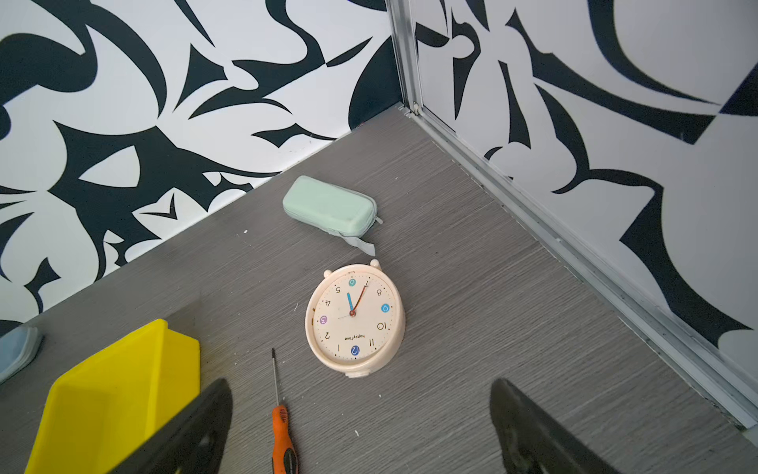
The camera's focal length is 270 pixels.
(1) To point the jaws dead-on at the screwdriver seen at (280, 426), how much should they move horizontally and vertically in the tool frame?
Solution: 9.8 centimetres left, 22.6 centimetres down
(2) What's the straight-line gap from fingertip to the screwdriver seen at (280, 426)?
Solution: roughly 27.2 centimetres
